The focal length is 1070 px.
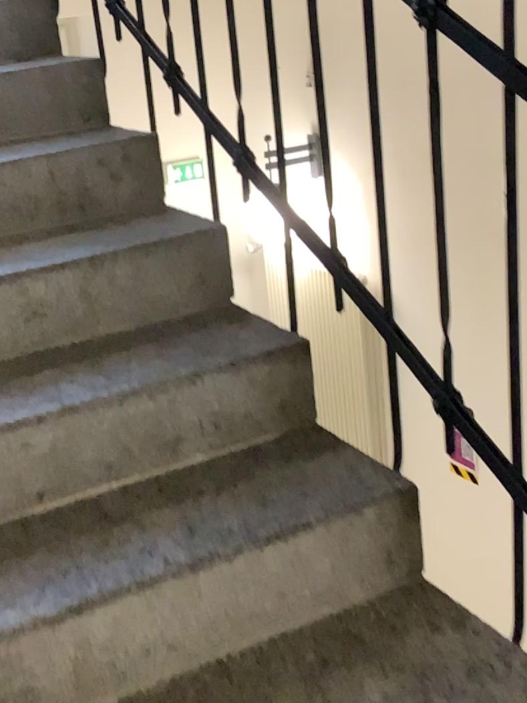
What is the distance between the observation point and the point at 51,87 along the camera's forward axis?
2406 mm

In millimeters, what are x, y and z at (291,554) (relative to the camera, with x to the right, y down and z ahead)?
(38, 283, 1517)

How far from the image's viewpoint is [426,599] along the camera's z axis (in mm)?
1593

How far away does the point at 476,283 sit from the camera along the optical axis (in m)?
4.63

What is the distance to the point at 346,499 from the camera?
5.17ft

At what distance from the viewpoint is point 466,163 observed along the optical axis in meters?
4.56

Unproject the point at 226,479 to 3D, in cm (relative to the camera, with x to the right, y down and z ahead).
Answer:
(-6, 20, 170)

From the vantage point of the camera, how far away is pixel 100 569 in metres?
1.45

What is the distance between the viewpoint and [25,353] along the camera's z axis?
6.17ft

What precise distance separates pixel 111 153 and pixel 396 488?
0.98m

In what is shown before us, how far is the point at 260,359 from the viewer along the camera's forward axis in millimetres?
1801

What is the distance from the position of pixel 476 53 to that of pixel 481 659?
2.52 feet

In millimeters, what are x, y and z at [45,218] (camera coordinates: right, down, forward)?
(-434, -264, 2119)

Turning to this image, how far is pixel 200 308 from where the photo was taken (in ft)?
6.61
